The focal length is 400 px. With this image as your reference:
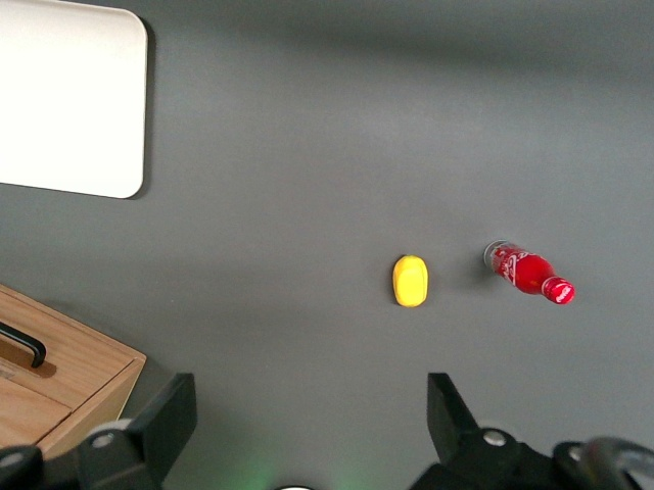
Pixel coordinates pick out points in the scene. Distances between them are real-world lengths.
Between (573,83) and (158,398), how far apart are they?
0.65 meters

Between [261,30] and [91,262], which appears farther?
[91,262]

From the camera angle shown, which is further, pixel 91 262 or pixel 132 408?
pixel 132 408

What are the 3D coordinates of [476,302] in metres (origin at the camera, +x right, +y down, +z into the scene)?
(0.230, 0.092, 0.625)

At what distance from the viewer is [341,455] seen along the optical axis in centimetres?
68.6

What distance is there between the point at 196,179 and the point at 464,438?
0.57 m

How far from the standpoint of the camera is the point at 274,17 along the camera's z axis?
54.8 cm

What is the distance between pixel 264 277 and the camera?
0.62 metres

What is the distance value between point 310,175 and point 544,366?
1.620 ft

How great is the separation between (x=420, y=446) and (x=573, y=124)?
574 mm

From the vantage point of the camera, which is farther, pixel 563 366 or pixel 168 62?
pixel 563 366

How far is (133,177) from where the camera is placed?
59.4cm

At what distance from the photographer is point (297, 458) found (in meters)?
0.69

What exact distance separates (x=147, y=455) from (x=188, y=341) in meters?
0.58

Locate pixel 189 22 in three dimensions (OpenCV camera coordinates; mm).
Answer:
(-201, -315, 551)

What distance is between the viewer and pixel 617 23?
54.1cm

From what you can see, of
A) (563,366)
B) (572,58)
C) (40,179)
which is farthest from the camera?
(563,366)

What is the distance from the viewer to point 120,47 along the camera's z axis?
0.56 m

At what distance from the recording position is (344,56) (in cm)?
55.6

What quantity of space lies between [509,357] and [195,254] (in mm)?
534

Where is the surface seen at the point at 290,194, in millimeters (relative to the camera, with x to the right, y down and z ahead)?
(-62, -77, 597)

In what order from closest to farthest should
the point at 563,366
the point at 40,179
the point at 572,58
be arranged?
the point at 572,58, the point at 40,179, the point at 563,366

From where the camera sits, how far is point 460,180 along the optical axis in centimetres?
58.8
